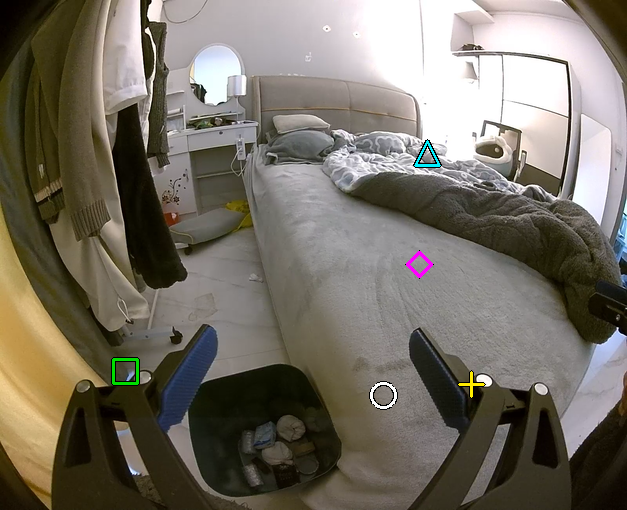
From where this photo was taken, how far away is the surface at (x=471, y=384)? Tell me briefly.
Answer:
The depth is 6.1cm.
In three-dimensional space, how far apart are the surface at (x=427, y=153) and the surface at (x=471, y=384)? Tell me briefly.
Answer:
Roughly 174.0cm in a straight line.
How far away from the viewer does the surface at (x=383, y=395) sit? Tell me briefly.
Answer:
It's roughly 22.0cm from the lens.
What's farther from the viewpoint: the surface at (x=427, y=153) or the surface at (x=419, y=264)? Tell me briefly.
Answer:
The surface at (x=427, y=153), I'd say.
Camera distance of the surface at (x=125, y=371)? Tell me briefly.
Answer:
About 56.1cm.
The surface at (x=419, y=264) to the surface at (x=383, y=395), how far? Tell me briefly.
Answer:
roughly 24.5cm
